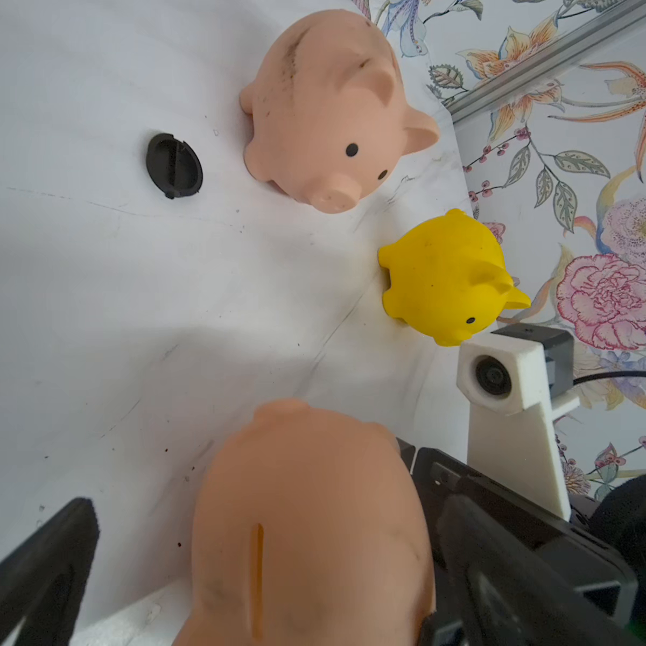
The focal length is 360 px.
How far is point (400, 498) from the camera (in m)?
0.13
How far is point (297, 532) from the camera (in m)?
0.12
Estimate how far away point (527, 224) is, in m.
0.69
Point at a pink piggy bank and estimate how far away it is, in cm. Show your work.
Location: (338, 126)
Edge pixels: (250, 173), (395, 59)
Size in pixels = √((395 − 250)² + (173 − 59)²) = 184 px
Physical size ≈ 10.8 cm
Distance = focal length × physical size ÷ size in pixels = 360 × 10.8 ÷ 184 = 21.1 cm
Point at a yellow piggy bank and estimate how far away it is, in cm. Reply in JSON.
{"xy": [449, 292], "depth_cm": 31.4}
